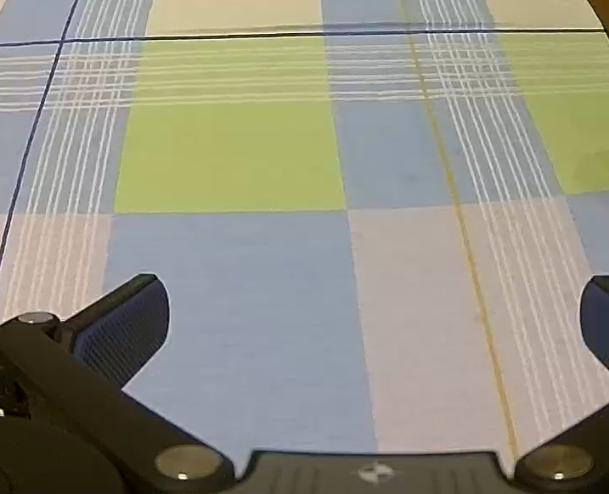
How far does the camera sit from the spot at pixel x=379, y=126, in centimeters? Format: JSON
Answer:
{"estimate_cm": 42.6}
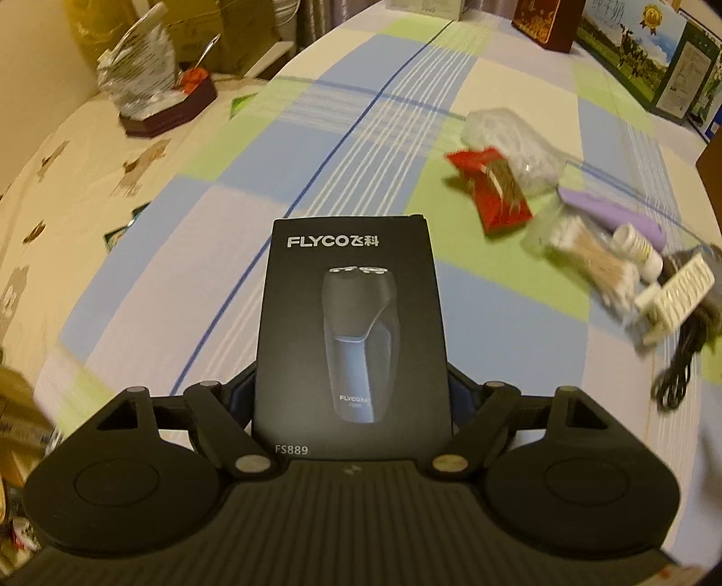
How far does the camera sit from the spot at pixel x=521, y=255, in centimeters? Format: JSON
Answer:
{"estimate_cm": 20.9}
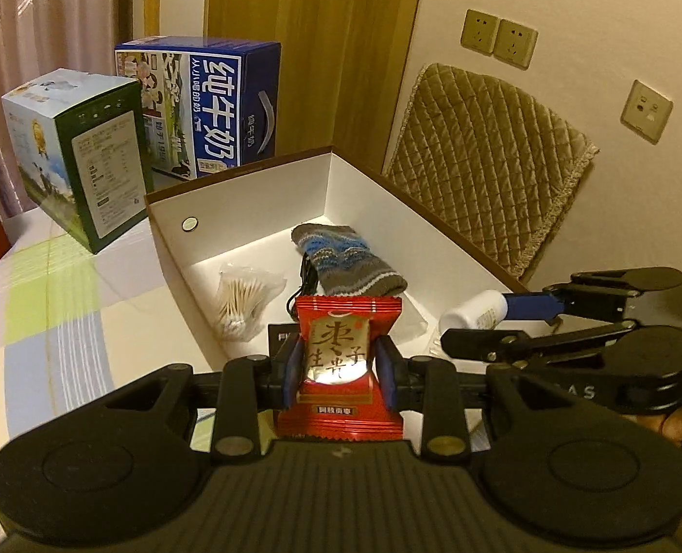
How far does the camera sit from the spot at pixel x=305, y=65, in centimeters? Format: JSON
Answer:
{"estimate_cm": 60.9}
